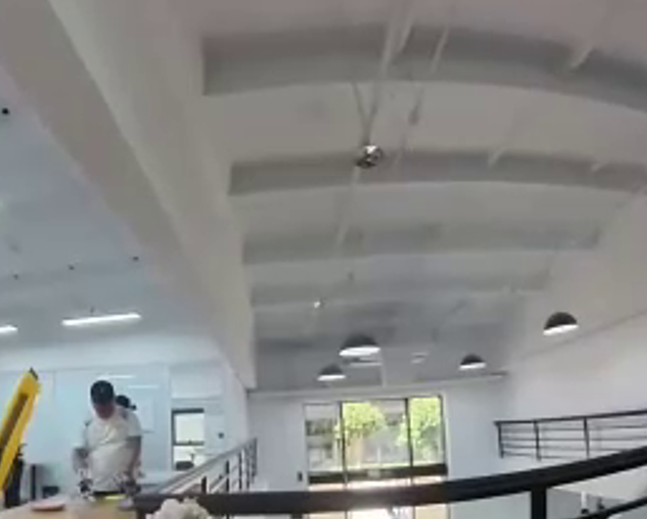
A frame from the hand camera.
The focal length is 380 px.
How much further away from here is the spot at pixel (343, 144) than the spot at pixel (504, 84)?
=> Roughly 89 cm.
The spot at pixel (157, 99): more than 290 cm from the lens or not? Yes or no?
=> No.
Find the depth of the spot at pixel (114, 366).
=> Roughly 547 cm.
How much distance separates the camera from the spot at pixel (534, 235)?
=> Roughly 593 cm.
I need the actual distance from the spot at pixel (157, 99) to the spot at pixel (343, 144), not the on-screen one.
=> Roughly 249 cm.
